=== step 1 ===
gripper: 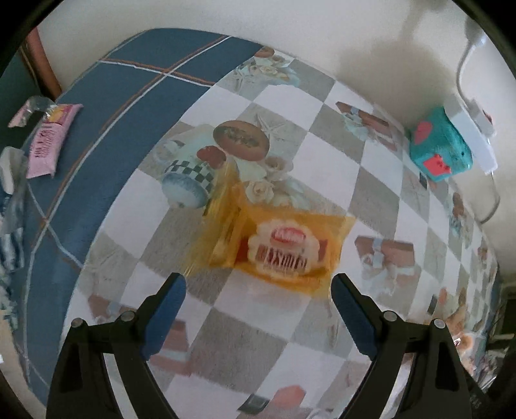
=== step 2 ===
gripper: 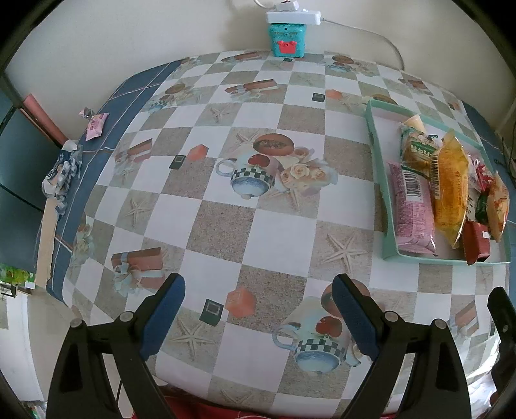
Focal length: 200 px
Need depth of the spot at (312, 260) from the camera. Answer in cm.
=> 18.8 cm.
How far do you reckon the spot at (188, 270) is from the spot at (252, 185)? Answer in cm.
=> 12.0 cm.
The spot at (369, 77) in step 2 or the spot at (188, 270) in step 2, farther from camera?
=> The spot at (369, 77) in step 2.
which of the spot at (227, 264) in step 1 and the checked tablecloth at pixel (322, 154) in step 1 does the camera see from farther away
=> The checked tablecloth at pixel (322, 154) in step 1.
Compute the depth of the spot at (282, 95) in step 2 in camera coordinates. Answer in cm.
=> 28.0 cm.
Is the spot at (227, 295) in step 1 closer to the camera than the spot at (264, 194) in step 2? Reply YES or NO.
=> YES.
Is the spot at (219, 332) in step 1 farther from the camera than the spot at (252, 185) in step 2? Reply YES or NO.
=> NO.
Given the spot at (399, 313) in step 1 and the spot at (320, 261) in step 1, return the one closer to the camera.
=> The spot at (320, 261) in step 1.
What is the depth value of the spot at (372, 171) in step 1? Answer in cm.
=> 18.9 cm.
